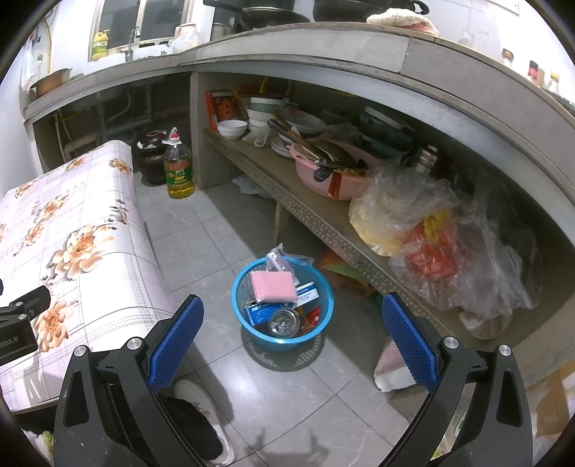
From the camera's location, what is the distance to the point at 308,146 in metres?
0.610

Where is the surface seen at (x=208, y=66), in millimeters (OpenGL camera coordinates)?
(-321, 645, -610)

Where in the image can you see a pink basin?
[308,174]

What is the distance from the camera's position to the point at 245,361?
571 millimetres

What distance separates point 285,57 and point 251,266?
19.07 inches

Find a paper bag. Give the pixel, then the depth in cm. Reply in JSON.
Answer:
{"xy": [392, 370], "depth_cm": 49.4}

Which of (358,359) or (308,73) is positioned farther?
(358,359)

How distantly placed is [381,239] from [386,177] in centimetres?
13.0

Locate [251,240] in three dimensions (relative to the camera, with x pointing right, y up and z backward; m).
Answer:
(-0.175, -0.015, -0.921)

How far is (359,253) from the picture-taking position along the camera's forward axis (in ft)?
1.514

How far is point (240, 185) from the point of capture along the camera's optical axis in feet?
3.796

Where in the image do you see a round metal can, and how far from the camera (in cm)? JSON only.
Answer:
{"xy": [284, 322], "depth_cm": 45.4}

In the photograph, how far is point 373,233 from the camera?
0.447 m

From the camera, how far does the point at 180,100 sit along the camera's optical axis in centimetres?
111.2

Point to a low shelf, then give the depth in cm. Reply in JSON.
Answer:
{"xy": [306, 205], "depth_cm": 54.7}

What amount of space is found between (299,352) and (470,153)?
0.803 m

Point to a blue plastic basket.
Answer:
(316, 323)

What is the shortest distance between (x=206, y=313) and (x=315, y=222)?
0.461 m

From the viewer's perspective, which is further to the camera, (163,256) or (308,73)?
(163,256)

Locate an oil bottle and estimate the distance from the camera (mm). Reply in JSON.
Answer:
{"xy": [179, 169], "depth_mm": 955}

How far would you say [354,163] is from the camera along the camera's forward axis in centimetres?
57.3

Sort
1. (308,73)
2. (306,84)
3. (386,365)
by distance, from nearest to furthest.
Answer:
(308,73), (386,365), (306,84)

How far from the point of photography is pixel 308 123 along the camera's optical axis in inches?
28.38
